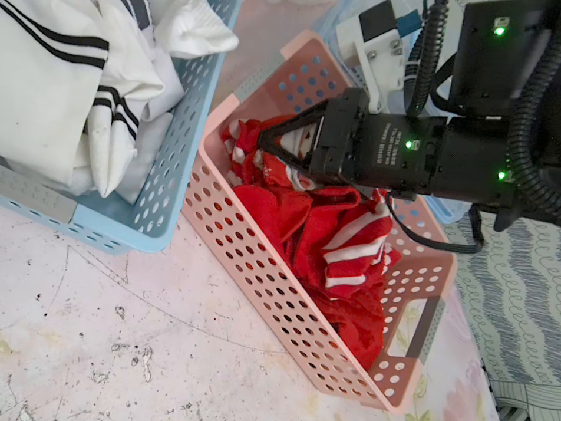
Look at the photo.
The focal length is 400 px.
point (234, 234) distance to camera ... 33.8 cm
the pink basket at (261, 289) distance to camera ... 36.6 cm
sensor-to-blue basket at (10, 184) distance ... 19.1 cm
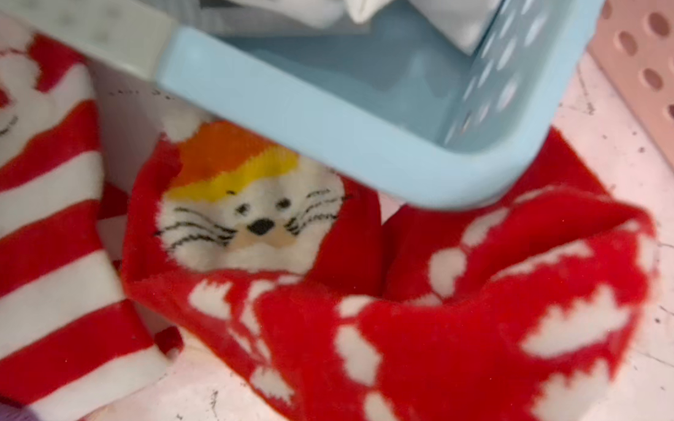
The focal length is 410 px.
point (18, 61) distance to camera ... 15.5 cm
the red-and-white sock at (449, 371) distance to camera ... 5.7 cm
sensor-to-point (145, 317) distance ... 13.6 cm
